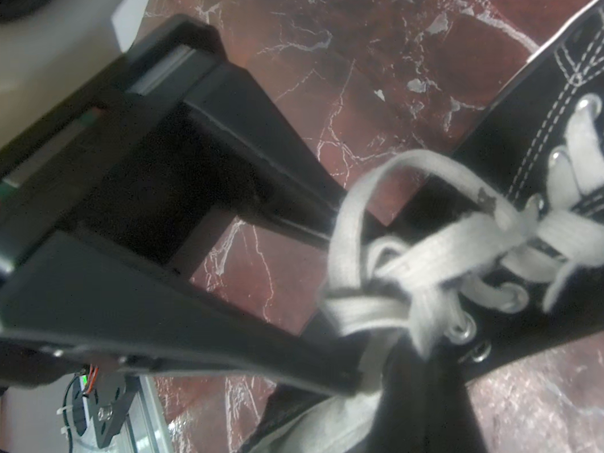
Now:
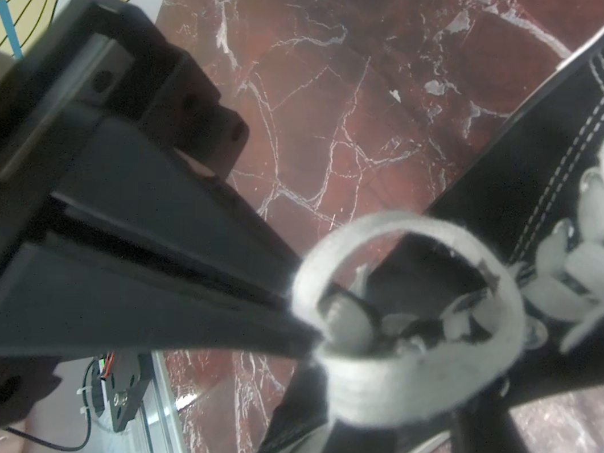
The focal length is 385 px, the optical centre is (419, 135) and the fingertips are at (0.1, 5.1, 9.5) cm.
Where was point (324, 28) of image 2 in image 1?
[309, 34]
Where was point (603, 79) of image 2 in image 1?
[566, 68]
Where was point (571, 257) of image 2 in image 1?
[542, 224]
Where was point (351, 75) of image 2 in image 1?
[337, 77]
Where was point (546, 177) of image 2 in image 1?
[519, 159]
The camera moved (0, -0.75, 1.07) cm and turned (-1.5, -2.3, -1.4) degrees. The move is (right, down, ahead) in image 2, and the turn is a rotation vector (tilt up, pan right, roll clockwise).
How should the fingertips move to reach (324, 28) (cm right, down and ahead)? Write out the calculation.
Match in image 1: (309, 34)
Lens distortion: small
With the camera's turn undone = (309, 34) rotated by (1.5, 2.3, 1.4) degrees = (327, 22)
Shift in y = 22 - 28 = -6 px, too small to triangulate
Depth ≈ 26.3 cm
Right of the camera ≈ -6.5 cm
Down from the camera ≈ -6.8 cm
Offset = (right, down, depth) - fingertips = (-6.5, -6.8, 26.3) - (0.1, 5.1, 9.5) = (-6.6, -11.9, 16.8) cm
Would closing now pinch that exact spot? no
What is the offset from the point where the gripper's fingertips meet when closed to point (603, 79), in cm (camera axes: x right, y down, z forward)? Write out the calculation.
Match in image 1: (566, 68)
Lens distortion: small
With the camera's turn undone = (566, 68) rotated by (1.5, 2.3, 1.4) degrees = (587, 60)
Shift in y = 60 - 79 = -19 px
Pixels from centre = 60 - 135 = -75 px
Depth = (focal length * move down - pixels from centre * move ahead) / shift = (385 * (-0.75) - (-75) * 1.07) / (-19) = (-288.75 - (-80.25)) / (-19) = -208.5 / (-19) = 11.0 cm
Right of the camera = (x - centre x) * depth / focal length = (603 - 419) * 11.0 / 385 = 5.3 cm
Down from the camera = (y - centre y) * depth / focal length = (79 - 135) * 11.0 / 385 = -1.6 cm
Offset = (right, down, depth) - fingertips = (5.3, -1.6, 11.0) - (0.1, 5.1, 9.5) = (5.2, -6.7, 1.5) cm
Would closing now pinch that exact spot? no
